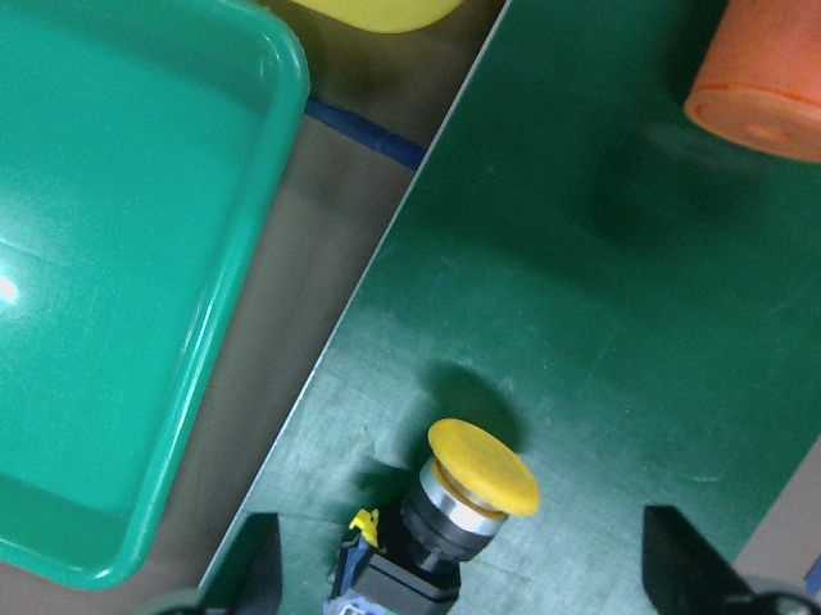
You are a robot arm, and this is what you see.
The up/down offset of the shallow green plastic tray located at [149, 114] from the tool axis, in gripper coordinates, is 12.7 cm up.
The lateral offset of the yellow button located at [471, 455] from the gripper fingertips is 0.6 cm to the right.
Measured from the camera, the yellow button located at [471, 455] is 17.9 cm away.
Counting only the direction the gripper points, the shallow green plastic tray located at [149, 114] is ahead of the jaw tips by 9.9 cm.
